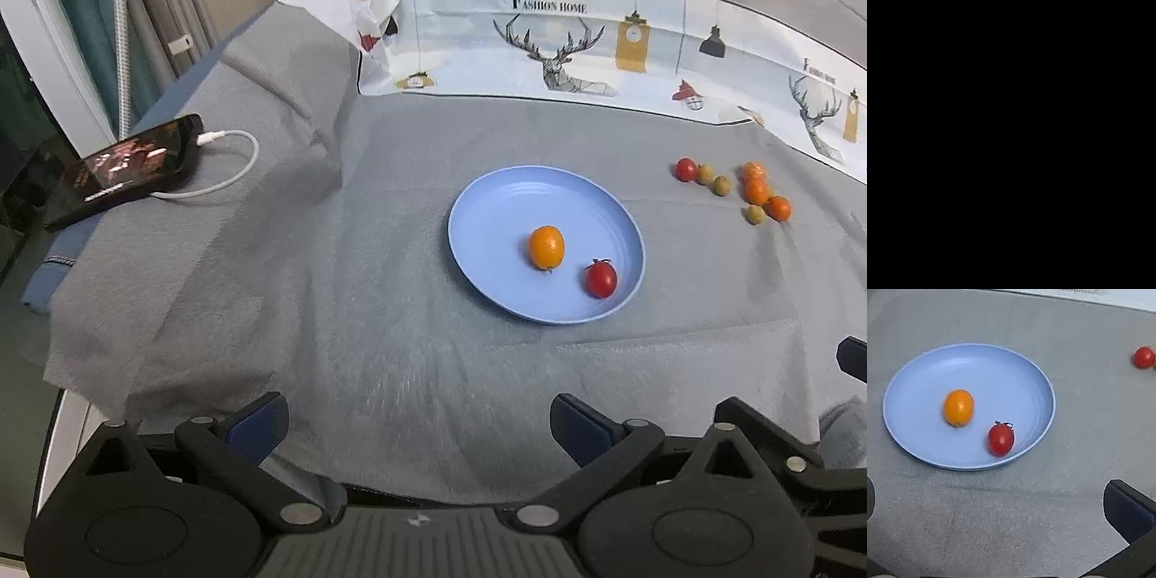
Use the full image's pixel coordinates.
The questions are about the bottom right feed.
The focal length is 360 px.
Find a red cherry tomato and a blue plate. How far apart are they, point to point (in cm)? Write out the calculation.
Red cherry tomato: pixel (1000, 438), depth ≈ 35.9 cm
Blue plate: pixel (926, 373), depth ≈ 45.0 cm
Gap across the image ≈ 11.6 cm
Depth gap = 45.0 − 35.9 = 9.1 cm
Distance = √(gap across the image² + depth gap²) = √(11.6² + 9.1²) = 14.7 cm
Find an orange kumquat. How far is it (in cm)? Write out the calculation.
Location: (958, 407)
Edge pixels: (958, 389), (958, 426)
Size in pixels = 426 − 389 = 37 px
Real size ≈ 4.0 cm
Depth = focal length × real size ÷ size in pixels = 360 × 4.0 ÷ 37 = 38.9 cm
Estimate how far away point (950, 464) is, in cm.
34.5
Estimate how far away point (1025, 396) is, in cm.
42.2
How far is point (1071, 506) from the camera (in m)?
0.33
